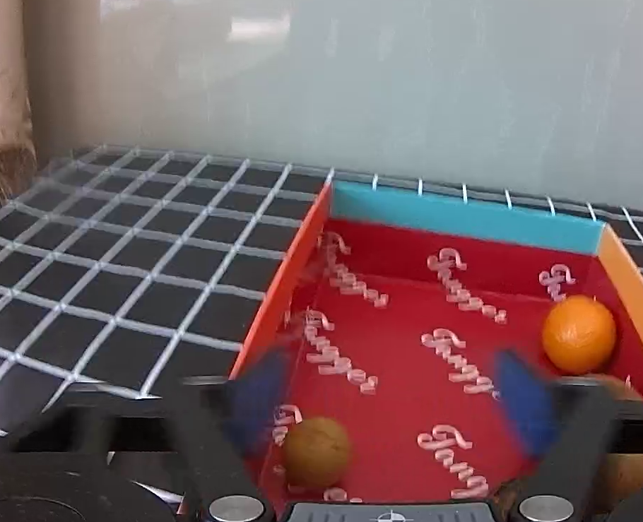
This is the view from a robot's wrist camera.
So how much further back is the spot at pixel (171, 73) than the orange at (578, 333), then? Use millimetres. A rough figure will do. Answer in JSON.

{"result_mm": 263}

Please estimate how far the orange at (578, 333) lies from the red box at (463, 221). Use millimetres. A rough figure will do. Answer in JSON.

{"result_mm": 93}

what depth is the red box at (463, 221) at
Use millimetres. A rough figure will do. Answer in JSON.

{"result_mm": 289}

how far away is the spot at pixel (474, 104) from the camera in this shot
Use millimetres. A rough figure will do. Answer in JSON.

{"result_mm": 455}

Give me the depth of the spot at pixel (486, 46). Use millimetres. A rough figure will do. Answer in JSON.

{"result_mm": 427}

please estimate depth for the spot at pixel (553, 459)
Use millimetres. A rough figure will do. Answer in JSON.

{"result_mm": 71}

